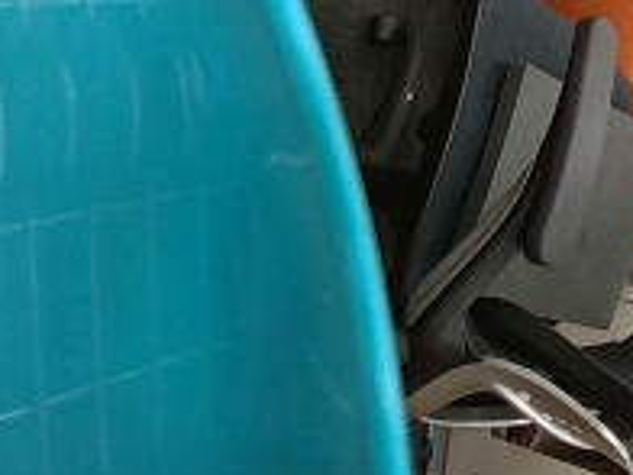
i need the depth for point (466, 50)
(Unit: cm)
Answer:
It's about 116.6cm away.
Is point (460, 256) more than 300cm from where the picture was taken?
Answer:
No
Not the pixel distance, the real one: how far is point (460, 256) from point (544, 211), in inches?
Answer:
The distance is about 4.3in.
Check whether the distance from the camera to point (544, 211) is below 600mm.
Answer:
No
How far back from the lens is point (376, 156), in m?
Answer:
Depth: 1.545m.
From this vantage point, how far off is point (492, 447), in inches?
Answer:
78.0in from the camera.
